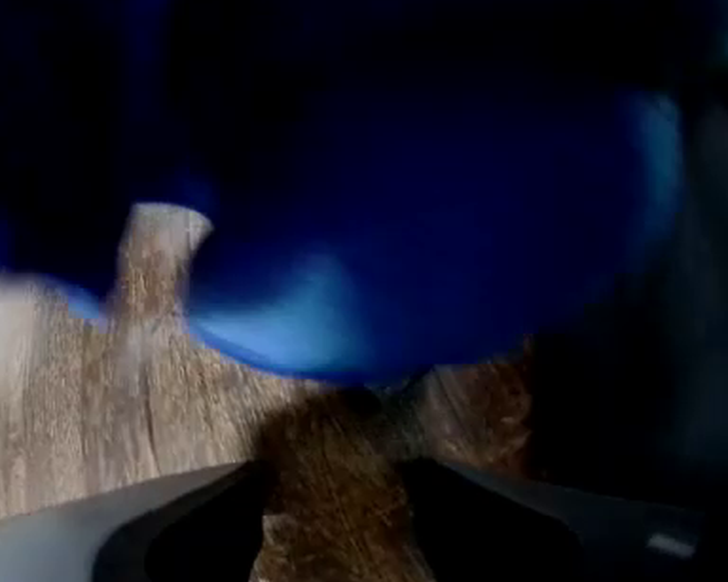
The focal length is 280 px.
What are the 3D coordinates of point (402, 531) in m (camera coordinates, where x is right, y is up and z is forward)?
(0.017, -0.091, 0.087)

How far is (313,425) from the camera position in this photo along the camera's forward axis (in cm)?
10.7

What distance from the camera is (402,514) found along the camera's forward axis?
3.58 inches

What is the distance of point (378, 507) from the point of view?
3.60 inches

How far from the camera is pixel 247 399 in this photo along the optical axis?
0.108m

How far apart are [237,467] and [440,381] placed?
93 millimetres

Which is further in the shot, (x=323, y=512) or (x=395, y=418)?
(x=395, y=418)

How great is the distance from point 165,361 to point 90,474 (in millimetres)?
63

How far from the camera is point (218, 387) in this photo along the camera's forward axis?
0.358ft

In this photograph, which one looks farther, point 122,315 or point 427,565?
point 122,315

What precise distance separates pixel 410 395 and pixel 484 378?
0.131 ft

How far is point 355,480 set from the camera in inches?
3.80

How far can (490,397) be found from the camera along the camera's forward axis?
12.6 cm

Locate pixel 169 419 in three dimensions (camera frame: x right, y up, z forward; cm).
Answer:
(-8.2, -5.3, 9.7)

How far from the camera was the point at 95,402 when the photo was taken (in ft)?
0.304

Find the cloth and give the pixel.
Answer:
[399,133]

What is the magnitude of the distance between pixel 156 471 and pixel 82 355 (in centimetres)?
7.6
